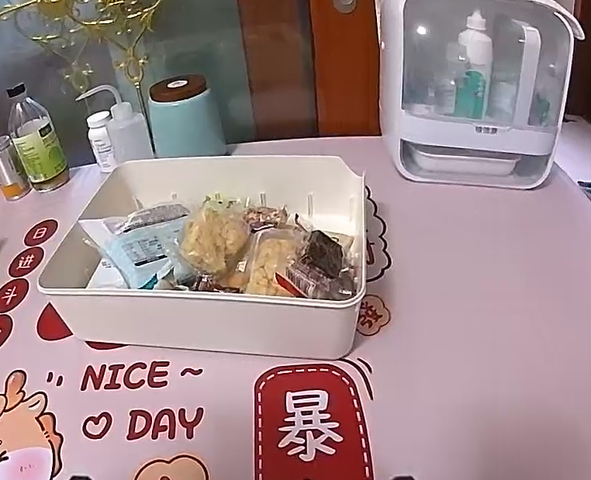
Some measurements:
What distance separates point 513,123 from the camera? 23.7 inches
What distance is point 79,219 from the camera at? 19.9 inches
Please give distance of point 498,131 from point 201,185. 16.0 inches
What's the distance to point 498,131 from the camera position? 23.7 inches
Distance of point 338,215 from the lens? 24.0 inches
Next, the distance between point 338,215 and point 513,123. 11.3 inches
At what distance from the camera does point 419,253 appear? 22.1 inches
